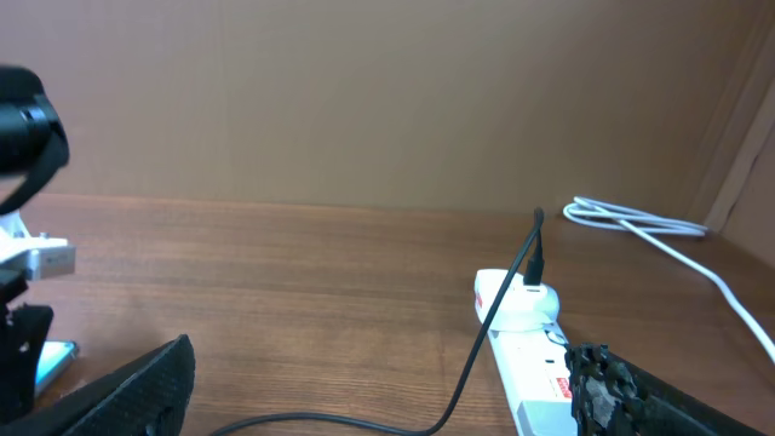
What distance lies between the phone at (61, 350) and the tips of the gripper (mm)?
approx. 356 millimetres
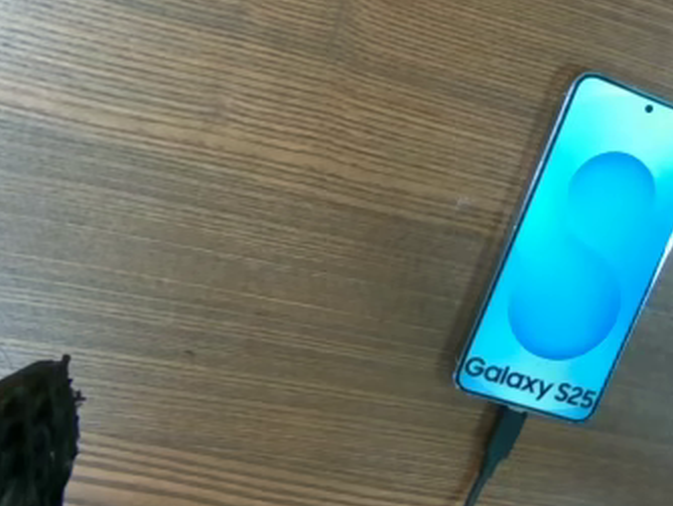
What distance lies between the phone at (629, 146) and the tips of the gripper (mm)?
approx. 209 millimetres
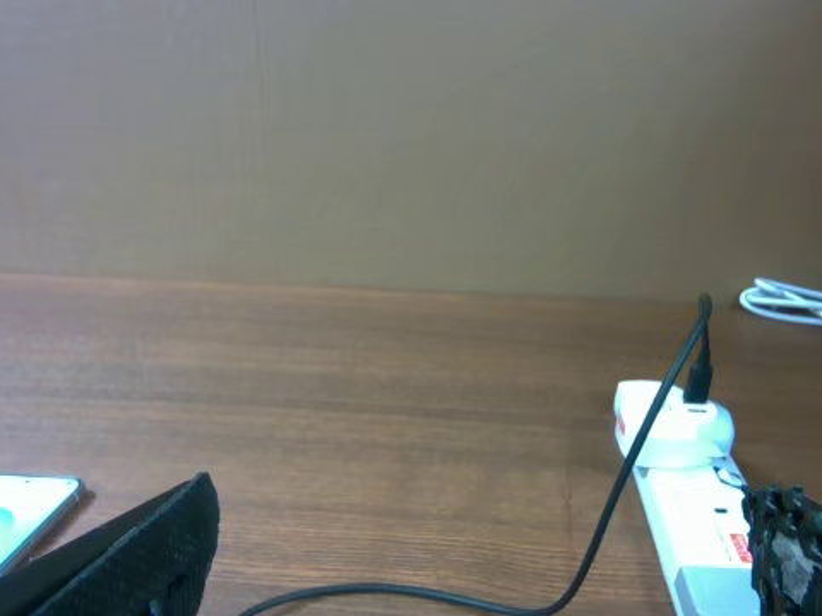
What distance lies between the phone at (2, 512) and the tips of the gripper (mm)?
approx. 361 millimetres
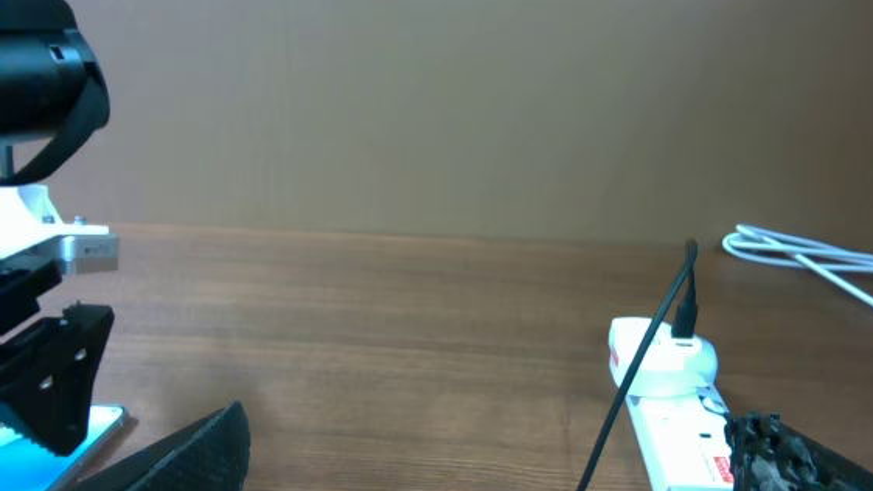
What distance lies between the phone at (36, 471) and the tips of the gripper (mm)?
approx. 340 millimetres
